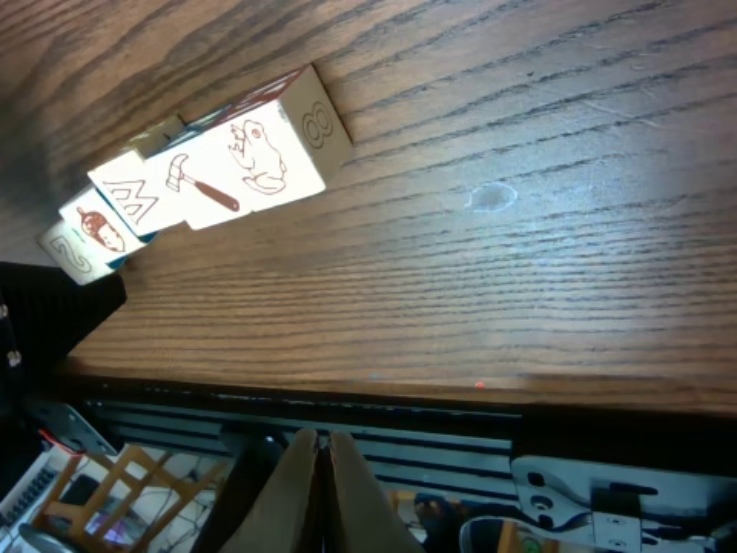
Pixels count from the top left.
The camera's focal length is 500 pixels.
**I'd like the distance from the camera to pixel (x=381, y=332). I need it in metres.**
Roughly 0.230 metres

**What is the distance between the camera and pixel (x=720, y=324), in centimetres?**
Roughly 17.7 centimetres

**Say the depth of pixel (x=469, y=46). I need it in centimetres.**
Roughly 14.0 centimetres

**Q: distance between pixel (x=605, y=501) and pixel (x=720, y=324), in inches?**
Roughly 3.9 inches

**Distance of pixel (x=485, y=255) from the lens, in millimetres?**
Roughly 185 millimetres

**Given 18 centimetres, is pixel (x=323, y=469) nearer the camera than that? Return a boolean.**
True

